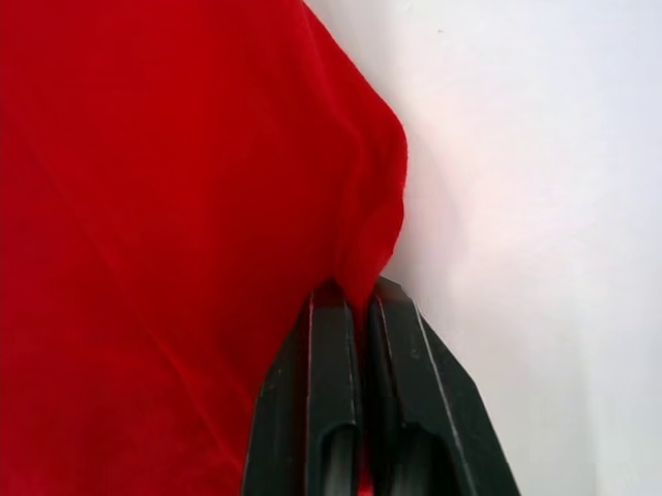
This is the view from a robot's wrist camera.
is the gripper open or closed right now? It's closed, with a fold of cloth pinched between the jaws.
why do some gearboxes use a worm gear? A worm gear gives a large speed reduction in a compact space and often resists being driven backwards.
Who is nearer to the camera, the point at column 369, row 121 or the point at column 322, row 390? the point at column 322, row 390
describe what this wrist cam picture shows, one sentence A black two-jaw gripper is pinching the edge of a piece of red fabric against a plain white background.
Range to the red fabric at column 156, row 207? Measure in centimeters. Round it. roughly 10 cm
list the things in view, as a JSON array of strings ["red fabric", "black gripper jaws", "white surface"]
